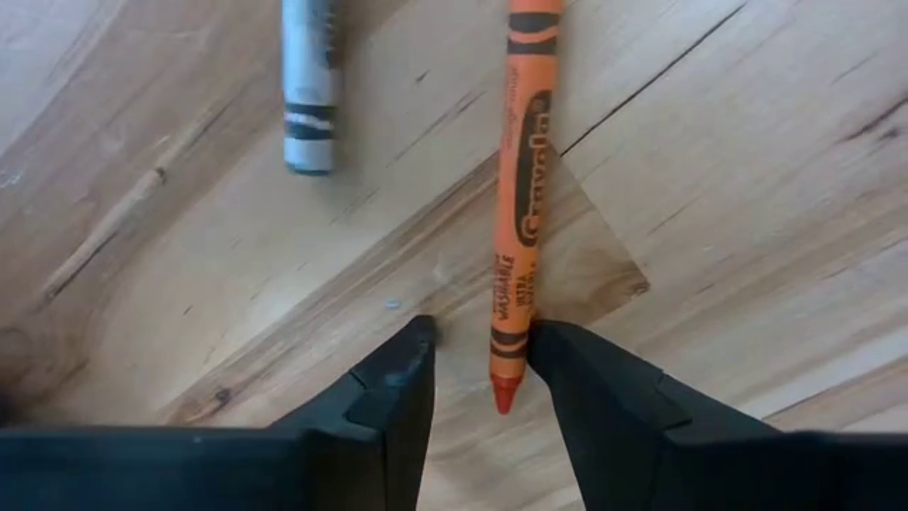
Given the grey crayon at column 309, row 85 and the orange crayon at column 518, row 213, the closer one to the gripper is the orange crayon.
